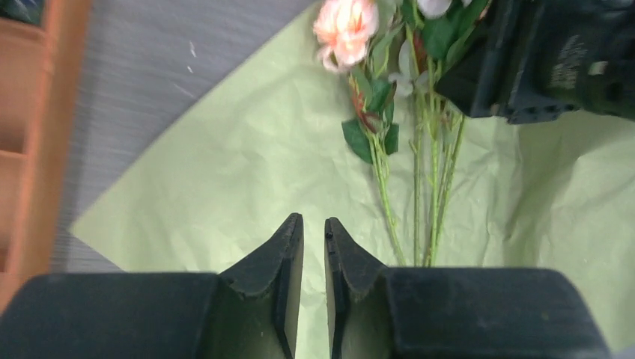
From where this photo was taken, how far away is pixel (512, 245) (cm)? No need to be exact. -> 42
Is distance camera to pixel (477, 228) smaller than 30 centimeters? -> Nope.
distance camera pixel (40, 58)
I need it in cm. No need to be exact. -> 22
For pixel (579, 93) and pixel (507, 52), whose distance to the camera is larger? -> pixel (507, 52)
